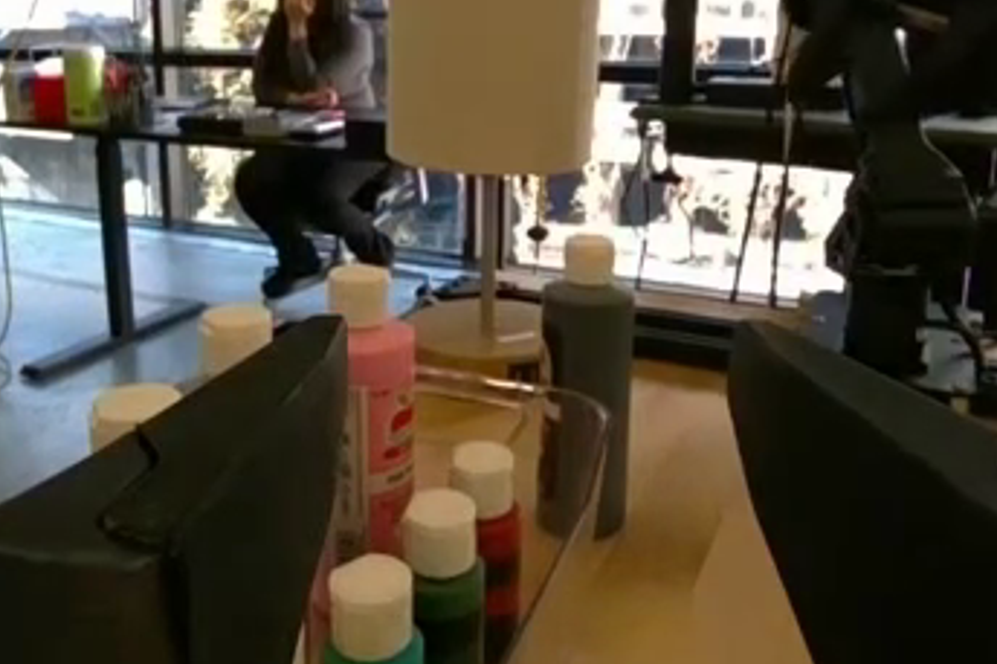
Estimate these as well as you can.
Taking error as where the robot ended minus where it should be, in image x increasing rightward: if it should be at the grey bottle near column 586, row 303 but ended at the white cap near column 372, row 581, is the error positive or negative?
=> Negative
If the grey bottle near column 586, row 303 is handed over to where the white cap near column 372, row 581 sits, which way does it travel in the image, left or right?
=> Left
